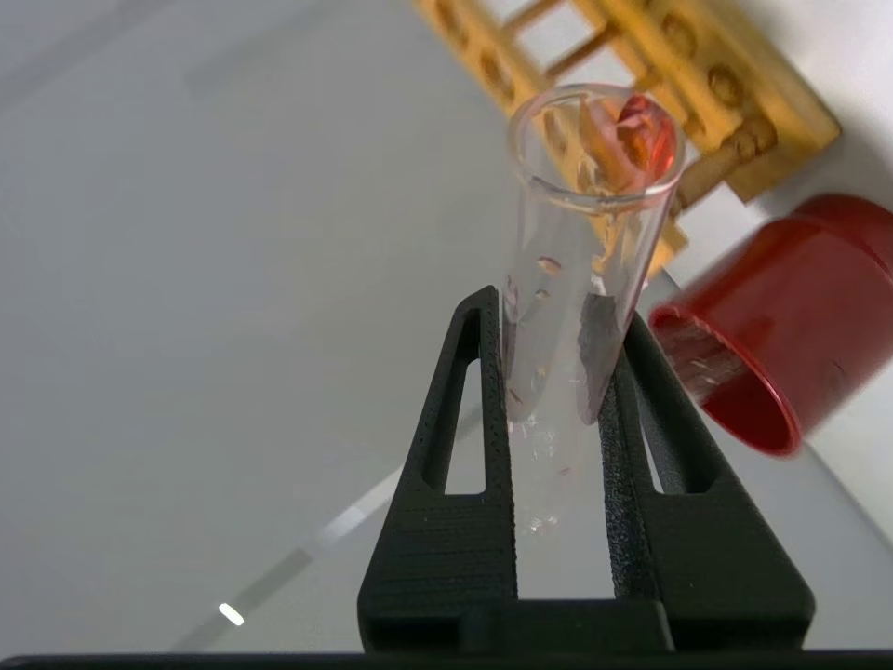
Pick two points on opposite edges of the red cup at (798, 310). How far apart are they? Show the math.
True span ≈ 7.1 cm
Edges: (736, 247), (866, 380)
Span in pixels = √((866 - 736)² + (380 - 247)²) = 186 px
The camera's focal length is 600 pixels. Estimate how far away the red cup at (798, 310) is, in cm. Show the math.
Depth = focal length · true span / span in pixels = 600 · 7.1 / 186 = 22.9 cm
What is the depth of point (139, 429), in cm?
41.6
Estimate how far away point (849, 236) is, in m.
0.231
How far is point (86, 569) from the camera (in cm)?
40.7
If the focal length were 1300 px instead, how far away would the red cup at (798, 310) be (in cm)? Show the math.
Depth = focal length · true span / span in pixels = 1300 · 7.1 / 186 = 49.6 cm
